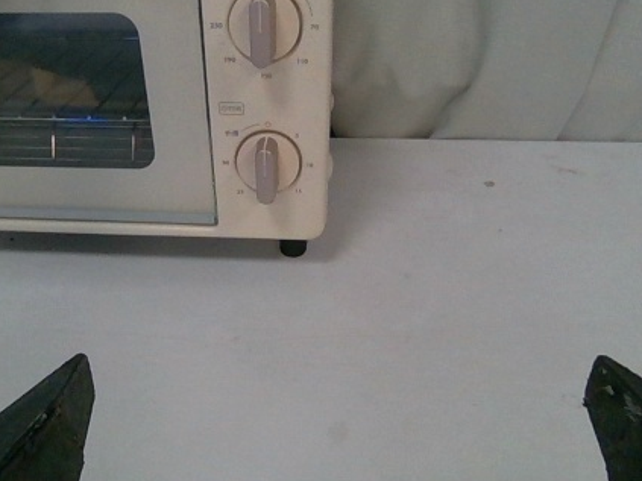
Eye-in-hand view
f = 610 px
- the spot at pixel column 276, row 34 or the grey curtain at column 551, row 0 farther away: The grey curtain at column 551, row 0
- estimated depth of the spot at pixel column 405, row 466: 26 centimeters
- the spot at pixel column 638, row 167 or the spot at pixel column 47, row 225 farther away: The spot at pixel column 638, row 167
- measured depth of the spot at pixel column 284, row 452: 27 centimeters
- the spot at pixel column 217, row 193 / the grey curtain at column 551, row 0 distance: 32 centimeters
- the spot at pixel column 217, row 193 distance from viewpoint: 34 centimeters
